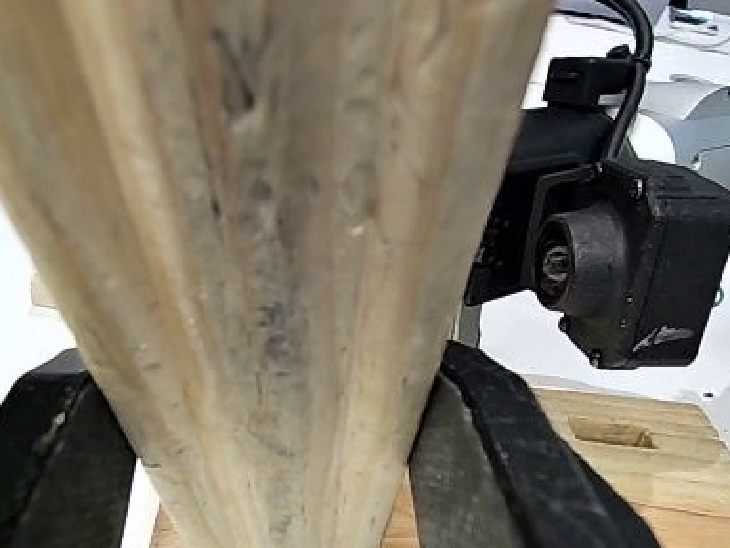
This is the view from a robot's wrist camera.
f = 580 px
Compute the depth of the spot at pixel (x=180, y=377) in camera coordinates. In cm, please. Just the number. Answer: 6.4
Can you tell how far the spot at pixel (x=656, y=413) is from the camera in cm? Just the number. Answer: 22.6
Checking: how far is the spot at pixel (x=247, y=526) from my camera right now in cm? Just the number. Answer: 8.6
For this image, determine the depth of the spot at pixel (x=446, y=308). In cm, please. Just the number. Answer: 6.5
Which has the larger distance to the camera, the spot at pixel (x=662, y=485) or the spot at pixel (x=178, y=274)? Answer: spot at pixel (x=662, y=485)
